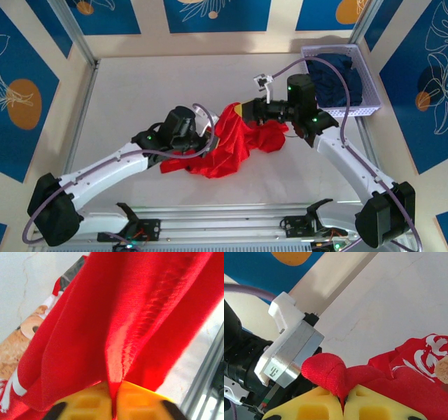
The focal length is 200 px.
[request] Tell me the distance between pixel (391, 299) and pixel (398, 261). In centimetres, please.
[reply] 15.3 centimeters
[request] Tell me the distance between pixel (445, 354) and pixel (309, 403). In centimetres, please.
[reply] 32.6 centimeters
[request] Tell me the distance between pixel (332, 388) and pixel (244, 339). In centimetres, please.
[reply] 17.7 centimeters
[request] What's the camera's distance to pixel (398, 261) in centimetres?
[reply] 59.7 centimeters
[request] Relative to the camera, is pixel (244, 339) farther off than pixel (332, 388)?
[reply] yes
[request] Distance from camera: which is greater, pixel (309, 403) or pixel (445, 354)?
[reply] pixel (445, 354)
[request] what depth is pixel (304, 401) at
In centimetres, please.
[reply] 7.5 centimeters
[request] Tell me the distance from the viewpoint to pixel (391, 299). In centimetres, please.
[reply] 53.3 centimeters
